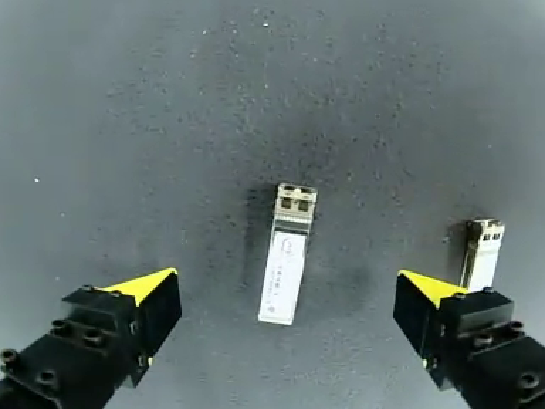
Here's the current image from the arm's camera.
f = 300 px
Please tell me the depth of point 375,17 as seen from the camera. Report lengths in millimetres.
106
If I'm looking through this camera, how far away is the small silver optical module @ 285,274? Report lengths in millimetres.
113
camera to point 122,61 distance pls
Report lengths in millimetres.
113
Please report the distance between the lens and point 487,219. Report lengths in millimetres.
116
